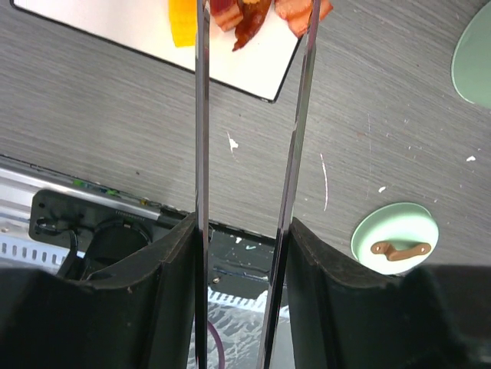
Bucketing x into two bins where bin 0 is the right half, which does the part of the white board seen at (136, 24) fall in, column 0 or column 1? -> column 1
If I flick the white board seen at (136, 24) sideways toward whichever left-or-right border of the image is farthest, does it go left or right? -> right
